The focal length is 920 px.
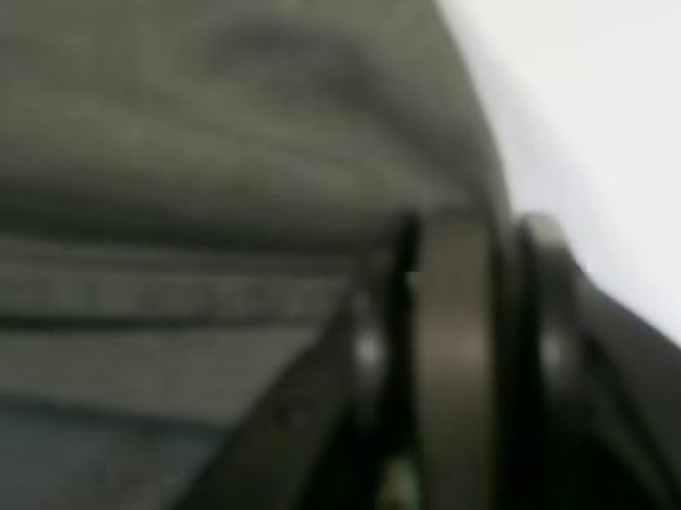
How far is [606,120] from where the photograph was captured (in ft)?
0.676

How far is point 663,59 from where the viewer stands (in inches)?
8.15

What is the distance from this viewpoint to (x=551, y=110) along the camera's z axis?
20.2cm

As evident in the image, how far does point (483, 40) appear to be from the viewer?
0.196m

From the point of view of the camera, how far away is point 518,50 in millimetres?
198

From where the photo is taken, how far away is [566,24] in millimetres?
200

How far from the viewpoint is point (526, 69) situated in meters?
0.199

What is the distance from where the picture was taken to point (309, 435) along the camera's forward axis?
82mm

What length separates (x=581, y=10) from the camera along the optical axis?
7.87 inches
